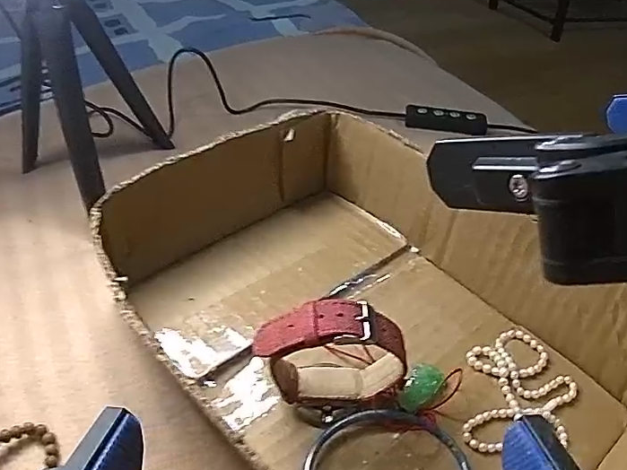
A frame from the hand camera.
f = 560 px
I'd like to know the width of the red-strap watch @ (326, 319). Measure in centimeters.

6.2 cm

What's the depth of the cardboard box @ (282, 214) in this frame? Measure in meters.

0.350 m

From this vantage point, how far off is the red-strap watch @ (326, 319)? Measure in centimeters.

21.7 cm

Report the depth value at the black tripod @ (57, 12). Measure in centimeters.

28.5 cm

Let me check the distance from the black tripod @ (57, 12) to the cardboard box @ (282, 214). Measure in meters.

0.194 m

